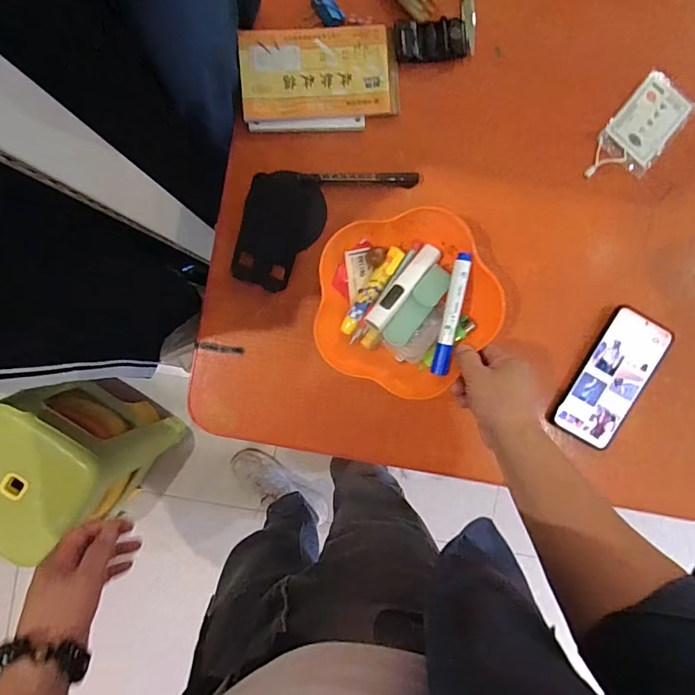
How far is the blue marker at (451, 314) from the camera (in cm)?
48.0
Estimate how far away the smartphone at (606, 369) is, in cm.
53.6
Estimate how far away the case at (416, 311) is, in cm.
48.5
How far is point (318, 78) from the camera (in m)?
0.506
